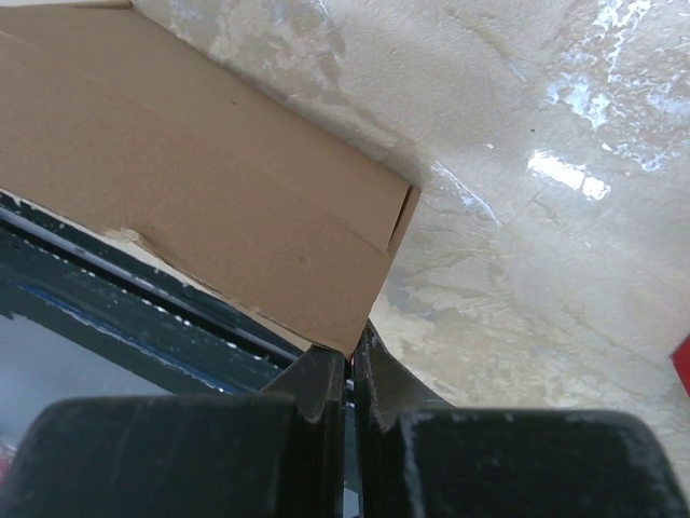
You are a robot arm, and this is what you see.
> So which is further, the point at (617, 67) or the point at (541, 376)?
Looking at the point at (617, 67) and the point at (541, 376), the one further back is the point at (541, 376).
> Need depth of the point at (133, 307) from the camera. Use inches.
The camera is separated from the point at (133, 307) by 14.3 inches.
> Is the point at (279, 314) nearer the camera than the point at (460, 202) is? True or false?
true
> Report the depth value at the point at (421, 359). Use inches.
Relative to the camera, the point at (421, 359) sits at a depth of 11.8 inches.
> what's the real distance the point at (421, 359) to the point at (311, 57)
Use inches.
The estimated distance from the point at (311, 57) to the point at (421, 359) is 8.0 inches.
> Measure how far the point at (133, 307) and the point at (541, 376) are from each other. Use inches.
The distance from the point at (133, 307) to the point at (541, 376) is 12.9 inches.
